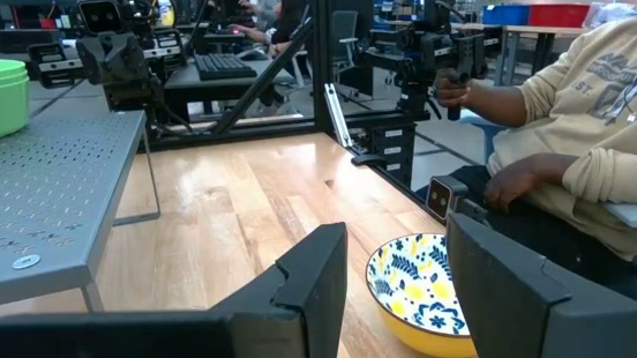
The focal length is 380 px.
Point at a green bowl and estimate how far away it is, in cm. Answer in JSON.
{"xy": [7, 106], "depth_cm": 33.4}
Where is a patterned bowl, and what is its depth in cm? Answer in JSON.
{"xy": [407, 269], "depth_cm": 33.4}
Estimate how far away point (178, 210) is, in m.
0.488
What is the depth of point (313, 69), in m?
0.790
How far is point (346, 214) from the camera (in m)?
0.490
